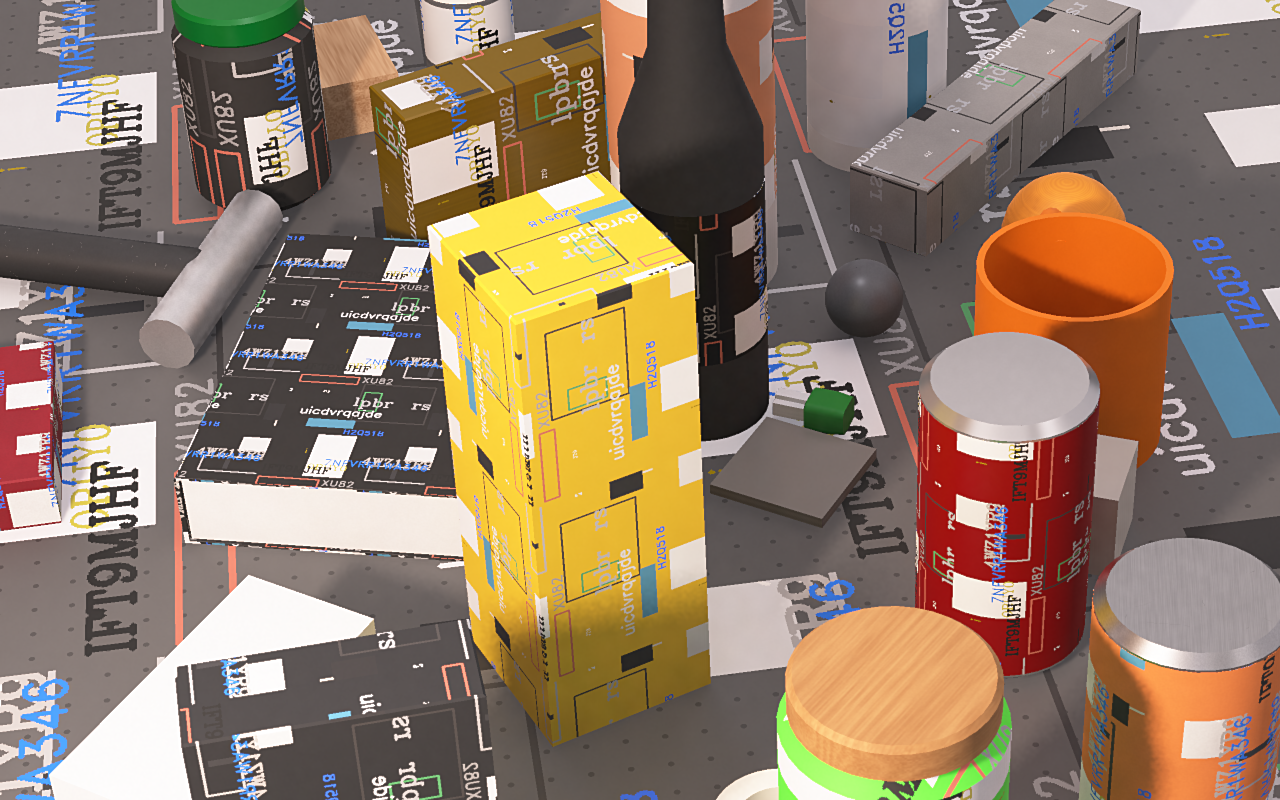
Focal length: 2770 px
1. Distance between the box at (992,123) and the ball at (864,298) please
They're about 5.7 inches apart.
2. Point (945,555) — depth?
Maybe 40.8 inches.
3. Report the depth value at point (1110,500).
Its depth is about 42.8 inches.
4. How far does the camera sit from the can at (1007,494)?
Maybe 39.6 inches.
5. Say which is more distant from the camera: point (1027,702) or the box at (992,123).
The box at (992,123).
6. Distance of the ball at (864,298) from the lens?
That's 48.2 inches.
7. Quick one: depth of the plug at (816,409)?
Around 46.7 inches.
